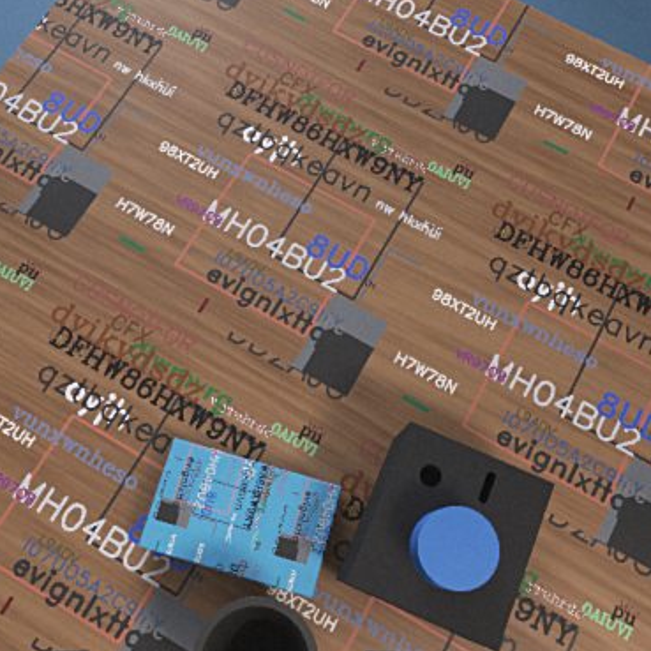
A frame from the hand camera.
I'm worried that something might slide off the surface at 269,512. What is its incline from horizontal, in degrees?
0

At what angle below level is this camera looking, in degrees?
72

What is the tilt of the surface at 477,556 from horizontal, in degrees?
0

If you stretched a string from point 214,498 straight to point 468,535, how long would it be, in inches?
6

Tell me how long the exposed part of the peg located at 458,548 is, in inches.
1

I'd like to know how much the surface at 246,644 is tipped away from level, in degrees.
0

